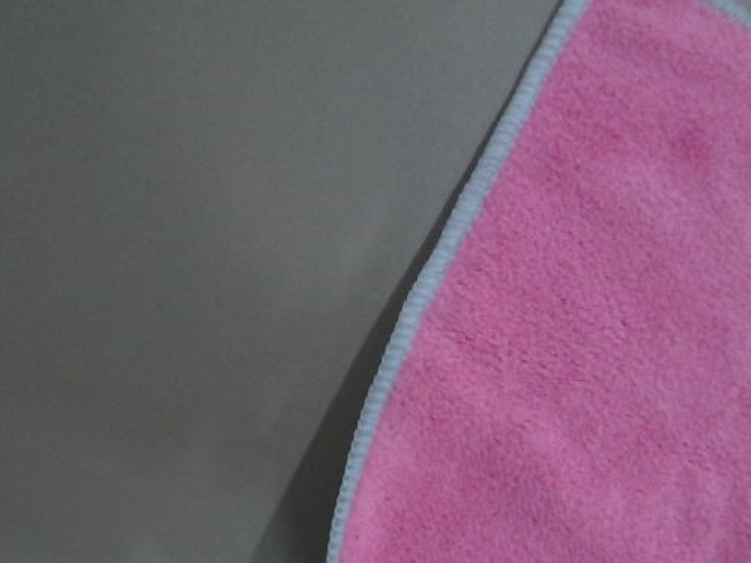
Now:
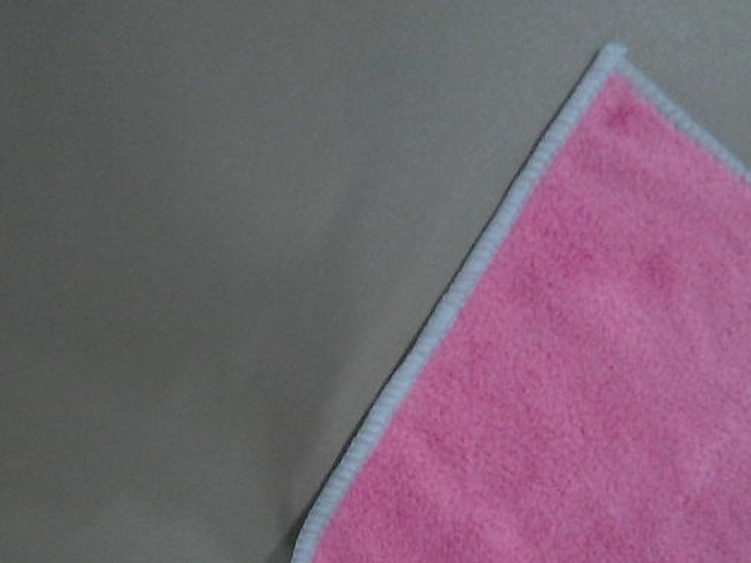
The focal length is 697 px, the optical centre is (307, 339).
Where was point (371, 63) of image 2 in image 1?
out of view
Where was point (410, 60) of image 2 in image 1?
out of view
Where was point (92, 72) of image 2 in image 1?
out of view
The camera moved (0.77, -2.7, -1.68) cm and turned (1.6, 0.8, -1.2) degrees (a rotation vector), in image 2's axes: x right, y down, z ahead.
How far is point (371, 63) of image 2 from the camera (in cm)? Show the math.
Match in image 1: out of view, so can't triangulate
Depth ≈ 21.0 cm
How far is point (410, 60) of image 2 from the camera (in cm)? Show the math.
Match in image 1: out of view, so can't triangulate
Depth ≈ 21.3 cm
